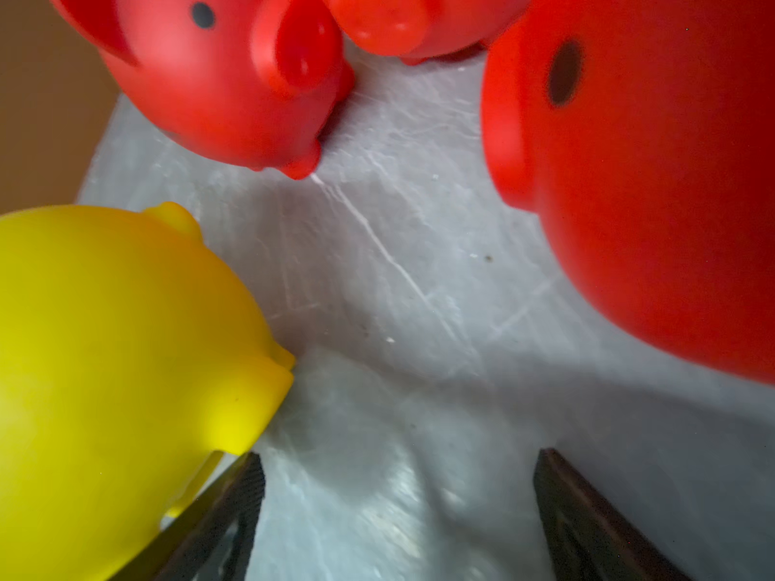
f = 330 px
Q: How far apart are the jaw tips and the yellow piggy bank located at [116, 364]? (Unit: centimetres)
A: Something like 7.7 cm.
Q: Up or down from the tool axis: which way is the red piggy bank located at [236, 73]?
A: Move up.
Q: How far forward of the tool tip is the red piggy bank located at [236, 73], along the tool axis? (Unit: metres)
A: Roughly 0.082 m.
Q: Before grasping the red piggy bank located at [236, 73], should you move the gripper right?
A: No
